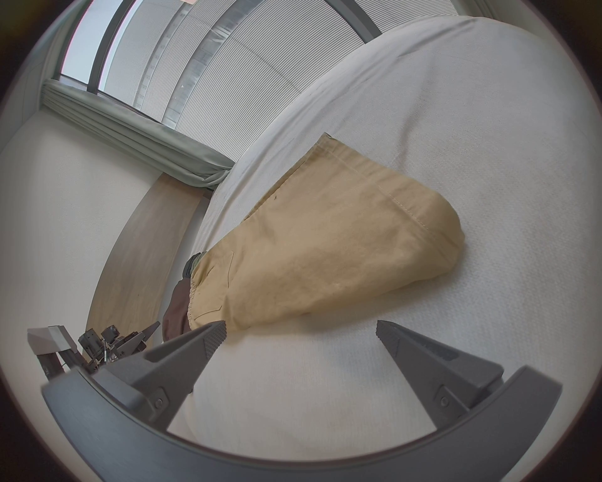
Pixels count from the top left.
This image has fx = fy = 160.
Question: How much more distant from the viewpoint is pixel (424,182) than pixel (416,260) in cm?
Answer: 2.9 cm.

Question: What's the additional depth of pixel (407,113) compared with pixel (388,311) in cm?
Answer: Close to 4.3 cm.

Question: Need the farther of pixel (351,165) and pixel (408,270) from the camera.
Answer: Pixel (351,165) is the farther one.

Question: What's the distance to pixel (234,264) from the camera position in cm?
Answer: Approximately 26.7 cm.

